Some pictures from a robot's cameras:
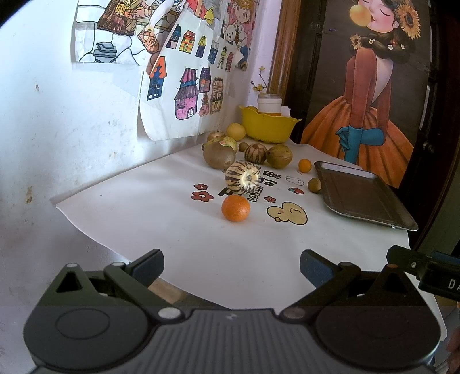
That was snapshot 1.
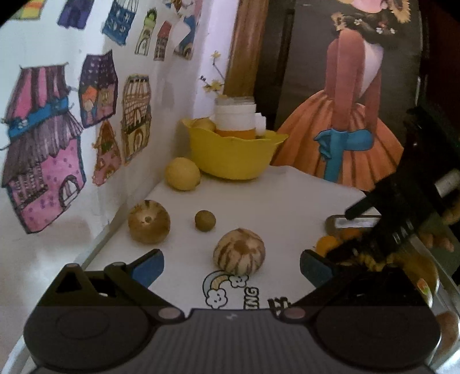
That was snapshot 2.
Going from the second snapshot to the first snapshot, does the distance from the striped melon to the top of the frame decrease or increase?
decrease
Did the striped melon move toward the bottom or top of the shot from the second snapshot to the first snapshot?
top
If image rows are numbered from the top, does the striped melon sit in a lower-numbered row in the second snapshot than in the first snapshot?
no
